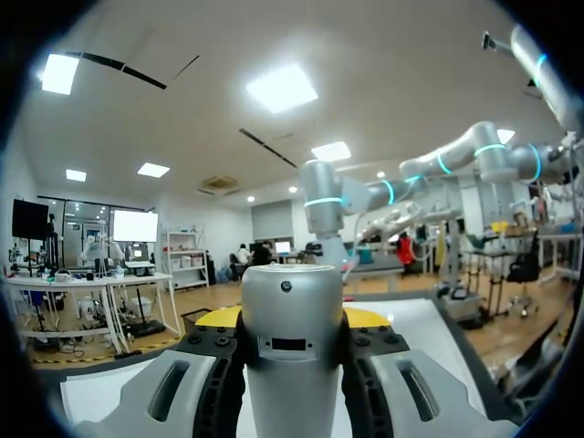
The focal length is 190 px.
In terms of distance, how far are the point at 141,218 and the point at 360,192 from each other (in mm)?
2384

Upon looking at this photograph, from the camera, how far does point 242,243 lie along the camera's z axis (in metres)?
6.204

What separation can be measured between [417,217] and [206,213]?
5363 mm

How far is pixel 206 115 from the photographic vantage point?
197.4 centimetres

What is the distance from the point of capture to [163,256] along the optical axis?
3923 mm

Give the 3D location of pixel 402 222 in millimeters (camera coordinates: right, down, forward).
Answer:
(883, -29, 1436)

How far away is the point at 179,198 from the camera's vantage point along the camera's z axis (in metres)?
4.573

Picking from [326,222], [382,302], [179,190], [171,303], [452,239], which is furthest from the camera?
[179,190]

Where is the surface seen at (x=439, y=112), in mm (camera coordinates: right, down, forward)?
(2054, -1626, 1847)

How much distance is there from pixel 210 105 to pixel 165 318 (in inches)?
116.19

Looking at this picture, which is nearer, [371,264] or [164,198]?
[371,264]

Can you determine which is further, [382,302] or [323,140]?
[323,140]

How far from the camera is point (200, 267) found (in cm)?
454.9

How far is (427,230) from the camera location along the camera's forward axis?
431.7 cm

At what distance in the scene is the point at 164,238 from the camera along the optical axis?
4.060 m

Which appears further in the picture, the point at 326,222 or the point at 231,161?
the point at 231,161

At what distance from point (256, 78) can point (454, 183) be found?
5147 mm

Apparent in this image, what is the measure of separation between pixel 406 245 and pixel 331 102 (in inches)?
135.14

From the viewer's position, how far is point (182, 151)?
2.652 meters

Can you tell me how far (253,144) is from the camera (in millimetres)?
2890

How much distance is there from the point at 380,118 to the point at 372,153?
116.2 centimetres

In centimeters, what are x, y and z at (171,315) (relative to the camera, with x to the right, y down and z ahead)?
(-193.0, 138.1, 228.8)

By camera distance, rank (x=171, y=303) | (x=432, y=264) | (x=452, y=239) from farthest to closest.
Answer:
(x=432, y=264) → (x=171, y=303) → (x=452, y=239)
